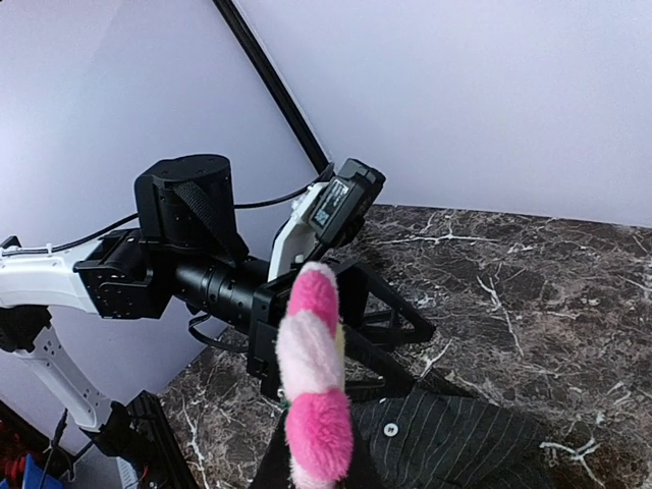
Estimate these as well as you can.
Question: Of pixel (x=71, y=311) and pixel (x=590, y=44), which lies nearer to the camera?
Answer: Of pixel (x=71, y=311) and pixel (x=590, y=44), the camera is closer to pixel (x=590, y=44).

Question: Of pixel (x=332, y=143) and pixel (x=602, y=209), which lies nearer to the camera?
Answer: Of pixel (x=332, y=143) and pixel (x=602, y=209), the camera is closer to pixel (x=602, y=209).

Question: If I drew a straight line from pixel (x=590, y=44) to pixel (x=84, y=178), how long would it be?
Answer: distance from pixel (x=590, y=44) to pixel (x=84, y=178) is roughly 0.876 metres

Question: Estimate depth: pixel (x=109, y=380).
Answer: Relative to the camera, pixel (x=109, y=380) sits at a depth of 0.634 metres.

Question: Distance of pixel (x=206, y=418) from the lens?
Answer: The camera's distance to pixel (x=206, y=418) comes out to 0.556 metres.

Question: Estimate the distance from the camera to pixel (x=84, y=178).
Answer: The distance between the lens and pixel (x=84, y=178) is 0.584 metres.

